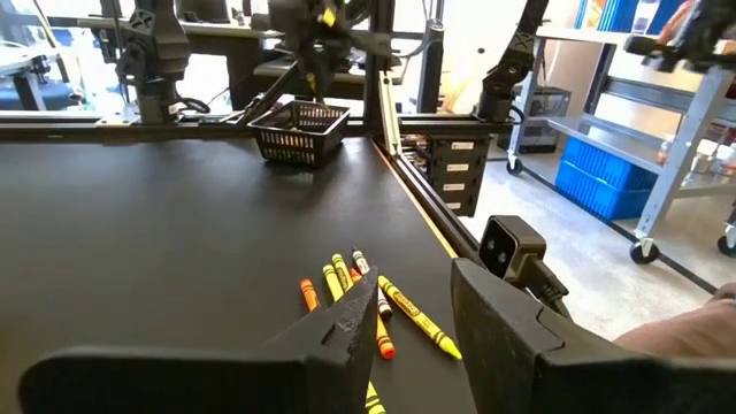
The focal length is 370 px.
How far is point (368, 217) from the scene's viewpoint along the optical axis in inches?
16.05

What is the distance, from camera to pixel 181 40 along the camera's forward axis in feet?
1.924

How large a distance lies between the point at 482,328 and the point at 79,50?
3389 millimetres

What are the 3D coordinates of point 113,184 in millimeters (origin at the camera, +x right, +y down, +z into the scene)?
(-306, -31, 437)

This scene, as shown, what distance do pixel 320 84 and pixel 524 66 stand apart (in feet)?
1.301

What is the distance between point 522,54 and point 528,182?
7.091ft

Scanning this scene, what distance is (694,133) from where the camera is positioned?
1591mm

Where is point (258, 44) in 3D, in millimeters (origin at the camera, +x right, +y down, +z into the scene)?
(-265, -389, 866)

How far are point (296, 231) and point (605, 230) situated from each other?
2213 millimetres

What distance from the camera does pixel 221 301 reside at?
0.279m

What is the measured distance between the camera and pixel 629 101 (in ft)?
8.017

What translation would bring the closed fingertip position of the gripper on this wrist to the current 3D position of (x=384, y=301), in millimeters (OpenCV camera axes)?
(0, 49, 170)

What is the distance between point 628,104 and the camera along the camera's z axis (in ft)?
8.050

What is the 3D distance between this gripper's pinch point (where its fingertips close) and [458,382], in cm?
15.5

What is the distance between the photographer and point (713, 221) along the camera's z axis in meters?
2.203

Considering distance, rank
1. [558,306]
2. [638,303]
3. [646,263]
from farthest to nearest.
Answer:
[646,263]
[638,303]
[558,306]

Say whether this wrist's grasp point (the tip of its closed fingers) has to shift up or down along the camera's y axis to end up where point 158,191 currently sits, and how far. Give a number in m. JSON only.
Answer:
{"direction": "up", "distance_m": 0.041}

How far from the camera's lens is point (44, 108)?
71.53 inches

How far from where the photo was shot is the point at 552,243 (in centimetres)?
194.0

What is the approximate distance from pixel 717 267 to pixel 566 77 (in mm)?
1753

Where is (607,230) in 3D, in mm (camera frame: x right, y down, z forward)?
(1337, 113, 2088)

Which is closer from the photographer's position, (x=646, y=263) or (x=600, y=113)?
(x=646, y=263)

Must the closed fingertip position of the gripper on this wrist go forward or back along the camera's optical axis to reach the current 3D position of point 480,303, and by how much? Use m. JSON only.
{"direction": "back", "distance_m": 0.033}

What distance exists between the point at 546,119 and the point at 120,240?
293.6cm

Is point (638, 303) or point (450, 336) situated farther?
point (638, 303)

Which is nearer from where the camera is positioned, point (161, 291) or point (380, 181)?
point (161, 291)

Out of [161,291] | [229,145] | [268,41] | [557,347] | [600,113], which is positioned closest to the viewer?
[557,347]
